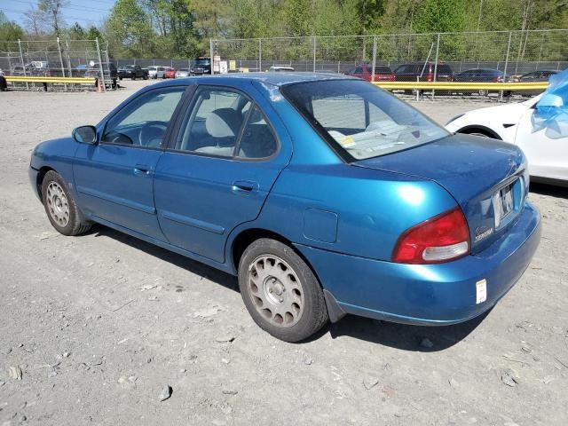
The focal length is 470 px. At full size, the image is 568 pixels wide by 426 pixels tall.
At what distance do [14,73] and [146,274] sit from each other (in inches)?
1343

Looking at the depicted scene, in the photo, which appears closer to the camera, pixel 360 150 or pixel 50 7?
pixel 360 150

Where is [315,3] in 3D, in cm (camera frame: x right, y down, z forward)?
(356, -2375, 5338)

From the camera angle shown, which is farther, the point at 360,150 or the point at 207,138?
the point at 207,138

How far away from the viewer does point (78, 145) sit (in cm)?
443

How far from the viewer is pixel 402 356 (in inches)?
115

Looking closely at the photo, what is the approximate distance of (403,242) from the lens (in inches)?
93.0

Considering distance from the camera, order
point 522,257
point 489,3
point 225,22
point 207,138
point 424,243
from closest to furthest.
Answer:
point 424,243 → point 522,257 → point 207,138 → point 489,3 → point 225,22

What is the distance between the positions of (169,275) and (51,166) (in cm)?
180

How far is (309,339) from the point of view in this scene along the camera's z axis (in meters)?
3.08

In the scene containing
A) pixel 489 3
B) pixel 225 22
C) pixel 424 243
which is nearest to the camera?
pixel 424 243

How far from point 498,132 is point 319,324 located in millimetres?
4416

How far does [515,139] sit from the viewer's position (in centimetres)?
590

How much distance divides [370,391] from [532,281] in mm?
1988

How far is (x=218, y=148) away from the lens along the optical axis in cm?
328

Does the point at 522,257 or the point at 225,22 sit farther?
the point at 225,22

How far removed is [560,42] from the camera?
20500mm

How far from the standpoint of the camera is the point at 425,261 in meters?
2.38

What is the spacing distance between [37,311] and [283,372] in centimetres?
198

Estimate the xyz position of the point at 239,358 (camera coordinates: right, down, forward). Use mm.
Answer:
(-279, 903, 2936)

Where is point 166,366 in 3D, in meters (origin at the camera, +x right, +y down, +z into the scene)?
(-0.71, 0.93, 2.86)

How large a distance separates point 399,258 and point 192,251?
1.73 metres

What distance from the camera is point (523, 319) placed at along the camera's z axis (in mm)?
3256
